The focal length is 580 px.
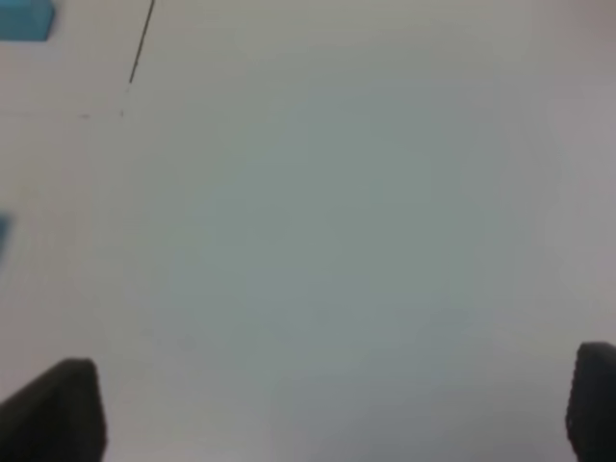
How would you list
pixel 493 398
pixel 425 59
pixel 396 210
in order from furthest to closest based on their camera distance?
pixel 425 59
pixel 396 210
pixel 493 398

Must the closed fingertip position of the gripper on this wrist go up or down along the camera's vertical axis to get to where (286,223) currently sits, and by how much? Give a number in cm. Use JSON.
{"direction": "up", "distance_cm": 3.6}

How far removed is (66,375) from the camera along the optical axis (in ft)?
0.349

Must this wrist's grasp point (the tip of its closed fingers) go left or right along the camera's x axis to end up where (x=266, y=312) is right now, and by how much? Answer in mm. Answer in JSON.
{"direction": "left", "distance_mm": 32}

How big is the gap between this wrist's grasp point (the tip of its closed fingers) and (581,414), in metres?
0.051

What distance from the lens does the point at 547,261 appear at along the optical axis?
42.8 cm

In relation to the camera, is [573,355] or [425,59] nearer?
[573,355]

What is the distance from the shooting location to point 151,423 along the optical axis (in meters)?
0.361

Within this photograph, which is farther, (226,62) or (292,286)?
(226,62)

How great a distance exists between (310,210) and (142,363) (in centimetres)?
15.9

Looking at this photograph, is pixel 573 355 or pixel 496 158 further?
pixel 496 158

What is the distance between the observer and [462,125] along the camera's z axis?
0.482 metres

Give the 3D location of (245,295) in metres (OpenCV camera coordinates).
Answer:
(-0.044, 0.044, 0.404)

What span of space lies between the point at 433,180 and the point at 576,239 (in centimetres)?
11.2

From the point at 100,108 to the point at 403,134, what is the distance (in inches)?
9.59

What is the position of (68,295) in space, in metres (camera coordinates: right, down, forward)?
(-0.162, 0.043, 0.397)

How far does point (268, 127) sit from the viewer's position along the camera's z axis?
1.547ft

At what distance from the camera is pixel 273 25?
20.60 inches

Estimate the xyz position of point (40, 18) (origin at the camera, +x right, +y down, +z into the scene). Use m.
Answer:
(-0.223, -0.176, 0.490)

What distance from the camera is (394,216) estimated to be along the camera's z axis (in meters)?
0.439

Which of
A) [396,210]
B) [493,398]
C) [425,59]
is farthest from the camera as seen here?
[425,59]

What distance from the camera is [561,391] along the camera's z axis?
38.3cm

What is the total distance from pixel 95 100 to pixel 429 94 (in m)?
0.274

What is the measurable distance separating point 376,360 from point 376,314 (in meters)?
0.032

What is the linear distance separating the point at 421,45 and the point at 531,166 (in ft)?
0.483

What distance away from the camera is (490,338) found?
0.398 m

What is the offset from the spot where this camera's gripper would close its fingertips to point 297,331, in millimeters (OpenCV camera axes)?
(-11, 37, 273)
